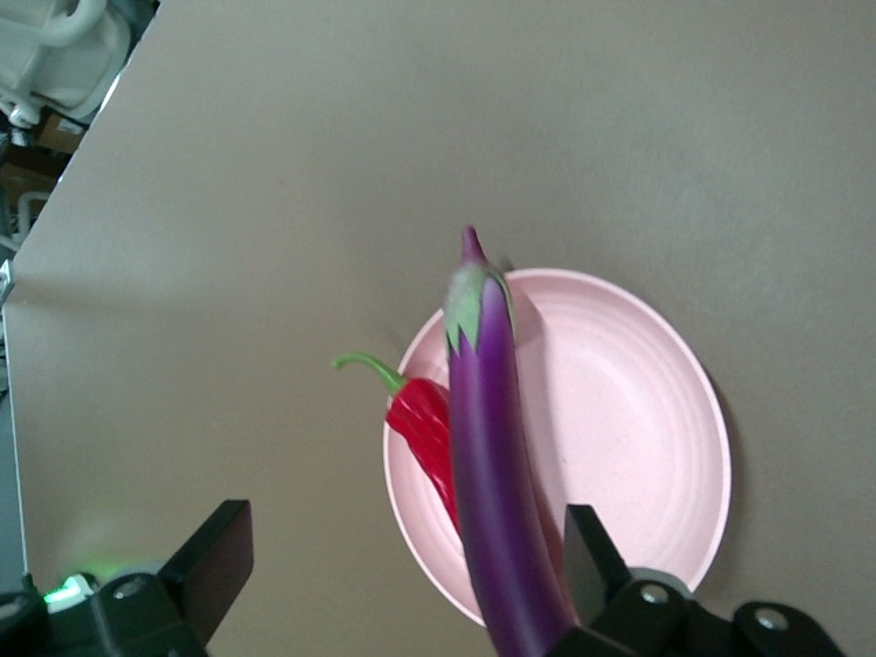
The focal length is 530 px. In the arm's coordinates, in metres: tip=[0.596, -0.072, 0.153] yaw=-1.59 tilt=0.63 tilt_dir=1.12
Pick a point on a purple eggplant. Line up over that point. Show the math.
Purple eggplant: pixel (527, 612)
Going straight down, the gripper lands at: (579, 482)
Gap right in the picture: about -0.007 m
Gap up in the picture: about -0.052 m
Picture right, in the arm's axes = (cos(yaw), sin(yaw)) = (cos(-1.59), sin(-1.59)) = (-0.019, -1.000)
Picture up, in the arm's axes = (-sin(yaw), cos(yaw)) = (1.000, -0.019)
Move = gap right * picture right + gap up * picture up = -0.007 * (-0.019, -1.000) + (-0.052) * (1.000, -0.019) = (-0.052, 0.008) m
Target = tip + move = (0.596, -0.072) + (-0.052, 0.008) = (0.544, -0.064) m
Length of the move = sqrt((-0.052)^2 + 0.008^2) = 0.053 m
Lined up to begin with (within 0.02 m)? 0.053 >= 0.02, so no
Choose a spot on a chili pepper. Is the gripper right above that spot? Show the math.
Chili pepper: pixel (418, 414)
Going straight down, the gripper lands at: (579, 482)
Gap right in the picture: about -0.081 m
Gap up in the picture: about 0.039 m
Picture right, in the arm's axes = (cos(yaw), sin(yaw)) = (cos(-1.59), sin(-1.59)) = (-0.019, -1.000)
Picture up, in the arm's axes = (-sin(yaw), cos(yaw)) = (1.000, -0.019)
Move = gap right * picture right + gap up * picture up = -0.081 * (-0.019, -1.000) + 0.039 * (1.000, -0.019) = (0.041, 0.080) m
Target = tip + move = (0.596, -0.072) + (0.041, 0.080) = (0.637, 0.008) m
Length of the move = sqrt(0.041^2 + 0.080^2) = 0.090 m
Lined up (within 0.02 m)? 0.090 >= 0.02, so no
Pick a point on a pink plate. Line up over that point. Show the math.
Pink plate: pixel (622, 411)
Going straight down, the gripper lands at: (579, 482)
Gap right in the picture: about 0.026 m
Gap up in the picture: about 0.038 m
Picture right, in the arm's axes = (cos(yaw), sin(yaw)) = (cos(-1.59), sin(-1.59)) = (-0.019, -1.000)
Picture up, in the arm's axes = (-sin(yaw), cos(yaw)) = (1.000, -0.019)
Move = gap right * picture right + gap up * picture up = 0.026 * (-0.019, -1.000) + 0.038 * (1.000, -0.019) = (0.038, -0.027) m
Target = tip + move = (0.596, -0.072) + (0.038, -0.027) = (0.634, -0.099) m
Length of the move = sqrt(0.038^2 + (-0.027)^2) = 0.047 m
Lined up to begin with (within 0.02 m)? 0.047 >= 0.02, so no
